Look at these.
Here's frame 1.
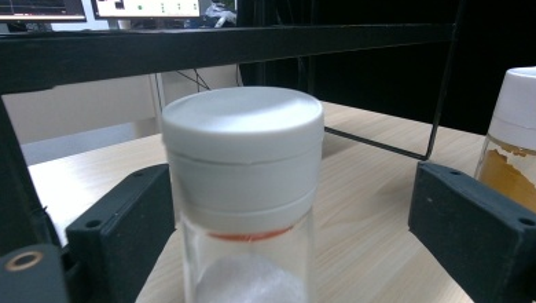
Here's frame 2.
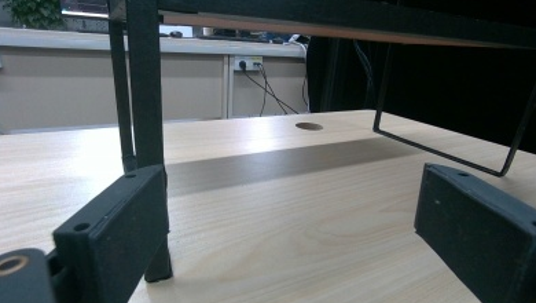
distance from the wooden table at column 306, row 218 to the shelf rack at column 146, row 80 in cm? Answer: 18.0 cm.
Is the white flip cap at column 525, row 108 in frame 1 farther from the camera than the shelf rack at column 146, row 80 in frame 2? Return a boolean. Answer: True
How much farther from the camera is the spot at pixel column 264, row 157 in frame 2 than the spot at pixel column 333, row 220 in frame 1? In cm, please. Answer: 11.5 cm.
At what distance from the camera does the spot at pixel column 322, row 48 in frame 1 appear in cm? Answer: 20.7 cm.
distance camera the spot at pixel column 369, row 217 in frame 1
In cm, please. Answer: 30.7 cm.
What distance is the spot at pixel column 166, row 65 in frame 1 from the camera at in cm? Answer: 14.1 cm.
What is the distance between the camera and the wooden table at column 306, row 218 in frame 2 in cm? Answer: 27.3 cm.
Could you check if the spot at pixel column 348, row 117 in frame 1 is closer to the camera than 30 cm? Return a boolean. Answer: False
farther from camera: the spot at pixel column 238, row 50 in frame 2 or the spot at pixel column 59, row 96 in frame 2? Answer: The spot at pixel column 238, row 50 in frame 2.
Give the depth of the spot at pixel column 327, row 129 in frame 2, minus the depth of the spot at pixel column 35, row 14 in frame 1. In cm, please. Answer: -76.4 cm.
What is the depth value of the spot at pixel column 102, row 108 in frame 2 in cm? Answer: 135.2 cm.
